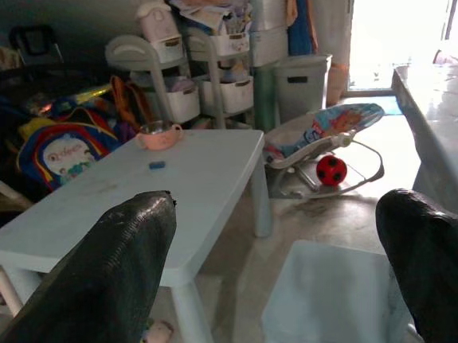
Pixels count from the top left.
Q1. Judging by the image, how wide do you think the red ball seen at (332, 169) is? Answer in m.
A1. Probably around 0.141 m.

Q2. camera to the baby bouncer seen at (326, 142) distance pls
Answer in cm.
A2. Looks like 137.8 cm.

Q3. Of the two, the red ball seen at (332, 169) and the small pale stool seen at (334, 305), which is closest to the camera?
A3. Pretty sure it's the small pale stool.

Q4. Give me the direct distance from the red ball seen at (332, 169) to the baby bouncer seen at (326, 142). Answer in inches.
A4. Roughly 5.1 in in a straight line.

